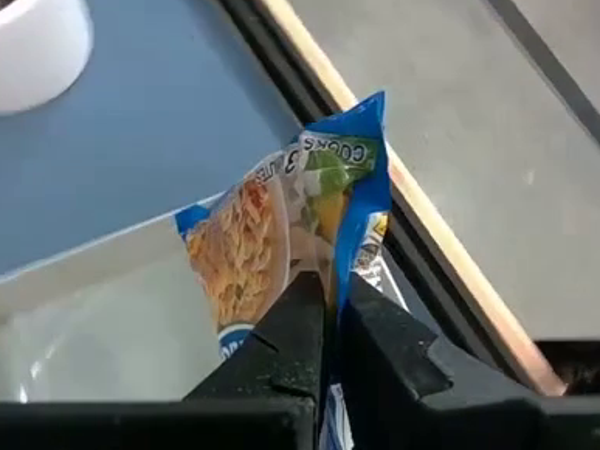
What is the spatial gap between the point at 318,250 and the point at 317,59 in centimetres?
25.1

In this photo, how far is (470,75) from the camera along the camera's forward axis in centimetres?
137.9

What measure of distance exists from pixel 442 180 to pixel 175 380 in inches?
43.82

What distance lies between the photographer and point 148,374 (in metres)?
0.265

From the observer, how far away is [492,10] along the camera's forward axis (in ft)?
4.796

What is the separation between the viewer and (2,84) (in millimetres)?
256

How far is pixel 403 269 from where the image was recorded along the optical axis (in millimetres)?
308

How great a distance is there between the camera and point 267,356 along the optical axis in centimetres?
6.9

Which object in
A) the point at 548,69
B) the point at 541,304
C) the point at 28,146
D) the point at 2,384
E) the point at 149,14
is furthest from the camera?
the point at 548,69

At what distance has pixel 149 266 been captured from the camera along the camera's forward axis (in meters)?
0.275

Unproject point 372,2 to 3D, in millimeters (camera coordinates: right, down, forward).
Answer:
(202, -620, 1390)

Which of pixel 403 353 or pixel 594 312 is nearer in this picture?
pixel 403 353

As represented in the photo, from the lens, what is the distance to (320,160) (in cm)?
10.7

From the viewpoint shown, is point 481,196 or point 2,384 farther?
point 481,196

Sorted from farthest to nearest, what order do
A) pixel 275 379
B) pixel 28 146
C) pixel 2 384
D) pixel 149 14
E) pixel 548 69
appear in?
pixel 548 69, pixel 149 14, pixel 28 146, pixel 2 384, pixel 275 379

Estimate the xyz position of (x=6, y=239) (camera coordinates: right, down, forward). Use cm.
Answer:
(-15.9, 0.8, 27.0)

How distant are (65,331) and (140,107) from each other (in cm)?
13.6

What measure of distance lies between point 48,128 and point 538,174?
4.277 feet

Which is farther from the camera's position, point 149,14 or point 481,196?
point 481,196

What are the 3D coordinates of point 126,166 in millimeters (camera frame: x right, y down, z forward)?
(-102, -34, 294)

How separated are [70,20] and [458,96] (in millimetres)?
1241

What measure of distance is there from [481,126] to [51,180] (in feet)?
4.103

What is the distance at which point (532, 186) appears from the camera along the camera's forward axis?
1.321 m
